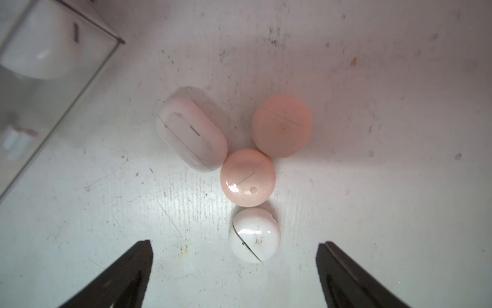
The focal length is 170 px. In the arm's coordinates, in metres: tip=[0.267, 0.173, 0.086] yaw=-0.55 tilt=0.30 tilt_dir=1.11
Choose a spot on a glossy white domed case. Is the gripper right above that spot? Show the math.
Glossy white domed case: at (255, 235)
Where the gripper would land: (240, 204)
Offset right in the picture ≈ 0.013 m
Offset up in the picture ≈ -0.027 m
Picture right, in the arm's axes = (cos(yaw), sin(yaw)) = (cos(-0.55), sin(-0.55)) = (0.853, -0.523)
Picture up, in the arm's axes = (-sin(yaw), cos(yaw)) = (0.523, 0.853)
Move = offset right × picture right + offset up × picture up = 0.013 × (0.853, -0.523) + (-0.027) × (0.523, 0.853) = (-0.003, -0.030) m
New position = tip + move = (0.267, 0.173) + (-0.003, -0.030) = (0.264, 0.143) m
Distance to move = √((-0.003)² + (-0.030)²) = 0.030 m
Lined up (within 0.02 m)? 0.030 ≥ 0.02, so no
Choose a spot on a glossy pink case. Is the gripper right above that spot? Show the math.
Glossy pink case: at (247, 177)
Where the gripper would land: (240, 204)
Offset right in the picture ≈ 0.006 m
Offset up in the picture ≈ 0.023 m
Picture right, in the arm's axes = (cos(yaw), sin(yaw)) = (cos(-0.55), sin(-0.55)) = (0.853, -0.523)
Picture up, in the arm's axes = (-sin(yaw), cos(yaw)) = (0.523, 0.853)
Move = offset right × picture right + offset up × picture up = 0.006 × (0.853, -0.523) + 0.023 × (0.523, 0.853) = (0.017, 0.016) m
New position = tip + move = (0.267, 0.173) + (0.017, 0.016) = (0.284, 0.189) m
Distance to move = √(0.017² + 0.016²) = 0.023 m
Lined up (within 0.02 m)? 0.023 ≥ 0.02, so no
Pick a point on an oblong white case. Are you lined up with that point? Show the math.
Oblong white case: at (192, 134)
Where the gripper would land: (240, 204)
Offset right in the picture ≈ -0.039 m
Offset up in the picture ≈ 0.058 m
Picture right, in the arm's axes = (cos(yaw), sin(yaw)) = (cos(-0.55), sin(-0.55)) = (0.853, -0.523)
Picture up, in the arm's axes = (-sin(yaw), cos(yaw)) = (0.523, 0.853)
Move = offset right × picture right + offset up × picture up = -0.039 × (0.853, -0.523) + 0.058 × (0.523, 0.853) = (-0.003, 0.070) m
New position = tip + move = (0.267, 0.173) + (-0.003, 0.070) = (0.264, 0.243) m
Distance to move = √((-0.003)² + 0.070²) = 0.070 m
Lined up (within 0.02 m)? 0.070 ≥ 0.02, so no
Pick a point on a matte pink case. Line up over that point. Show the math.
Matte pink case: at (282, 125)
Where the gripper would land: (240, 204)
Offset right in the picture ≈ 0.032 m
Offset up in the picture ≈ 0.064 m
Picture right, in the arm's axes = (cos(yaw), sin(yaw)) = (cos(-0.55), sin(-0.55)) = (0.853, -0.523)
Picture up, in the arm's axes = (-sin(yaw), cos(yaw)) = (0.523, 0.853)
Move = offset right × picture right + offset up × picture up = 0.032 × (0.853, -0.523) + 0.064 × (0.523, 0.853) = (0.061, 0.038) m
New position = tip + move = (0.267, 0.173) + (0.061, 0.038) = (0.328, 0.211) m
Distance to move = √(0.061² + 0.038²) = 0.072 m
Lined up before the move (within 0.02 m)? 0.072 ≥ 0.02, so no
